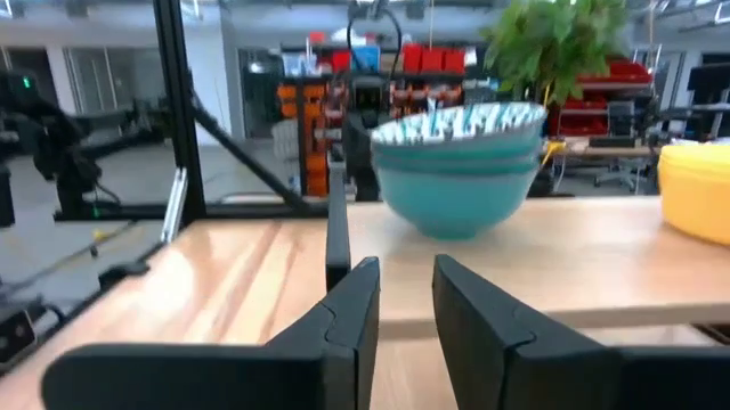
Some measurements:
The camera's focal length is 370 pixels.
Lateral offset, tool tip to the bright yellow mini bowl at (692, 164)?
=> 0.222 m to the right.
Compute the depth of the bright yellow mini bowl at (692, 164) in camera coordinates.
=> 0.260 m.
